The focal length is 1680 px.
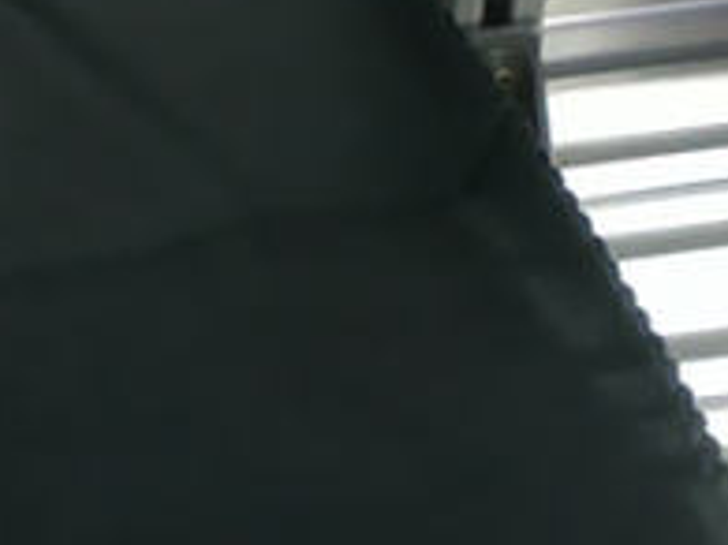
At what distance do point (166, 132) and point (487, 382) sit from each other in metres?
0.135

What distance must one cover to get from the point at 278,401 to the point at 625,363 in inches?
3.84

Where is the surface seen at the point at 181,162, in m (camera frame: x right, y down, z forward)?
(-0.057, -0.034, 0.518)

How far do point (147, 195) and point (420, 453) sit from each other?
0.122 m

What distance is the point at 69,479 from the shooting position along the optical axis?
0.442m

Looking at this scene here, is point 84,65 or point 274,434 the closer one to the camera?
point 274,434

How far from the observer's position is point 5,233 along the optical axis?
496 mm

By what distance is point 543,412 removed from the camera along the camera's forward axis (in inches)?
18.17

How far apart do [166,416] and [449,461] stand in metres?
0.078

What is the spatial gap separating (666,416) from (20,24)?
250 mm

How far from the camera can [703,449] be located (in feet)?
1.491

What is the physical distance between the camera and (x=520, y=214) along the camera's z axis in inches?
19.93

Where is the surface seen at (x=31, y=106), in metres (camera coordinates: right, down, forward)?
(-0.106, -0.053, 0.532)

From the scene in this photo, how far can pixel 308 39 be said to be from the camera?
556 mm

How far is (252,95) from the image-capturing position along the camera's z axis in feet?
1.766

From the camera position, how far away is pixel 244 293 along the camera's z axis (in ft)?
1.593

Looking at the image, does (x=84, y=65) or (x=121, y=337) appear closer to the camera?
(x=121, y=337)

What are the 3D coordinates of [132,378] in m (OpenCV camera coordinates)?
(-0.064, 0.029, 0.463)

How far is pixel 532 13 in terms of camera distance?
51.0 cm

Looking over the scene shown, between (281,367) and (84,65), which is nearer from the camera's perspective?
(281,367)

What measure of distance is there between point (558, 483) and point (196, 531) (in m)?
0.096
